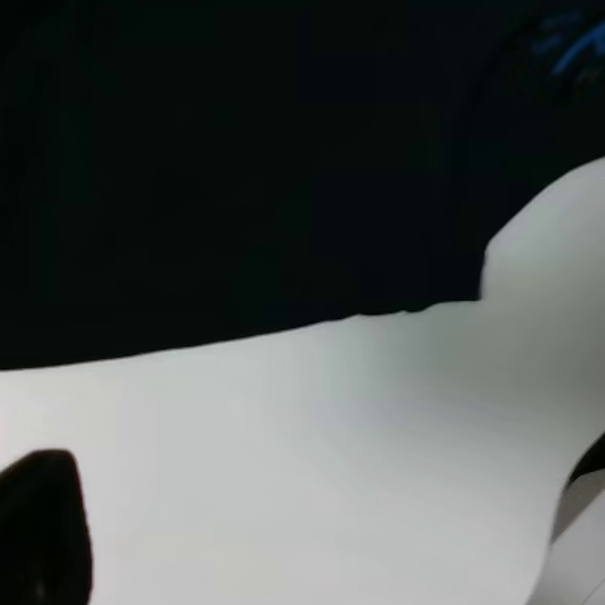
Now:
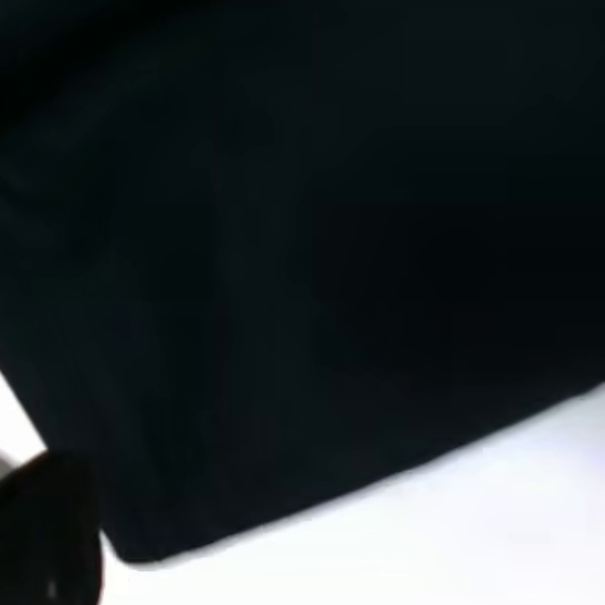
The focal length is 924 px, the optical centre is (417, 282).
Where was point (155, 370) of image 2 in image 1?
out of view
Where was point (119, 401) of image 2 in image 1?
out of view
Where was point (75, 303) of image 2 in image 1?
out of view
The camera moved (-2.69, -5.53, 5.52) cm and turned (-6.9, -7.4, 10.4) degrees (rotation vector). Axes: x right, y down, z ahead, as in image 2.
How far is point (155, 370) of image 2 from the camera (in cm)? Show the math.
Match in image 1: out of view, so can't triangulate
Depth ≈ 24.9 cm
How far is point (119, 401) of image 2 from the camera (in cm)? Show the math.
Match in image 1: out of view, so can't triangulate
Depth ≈ 24.8 cm
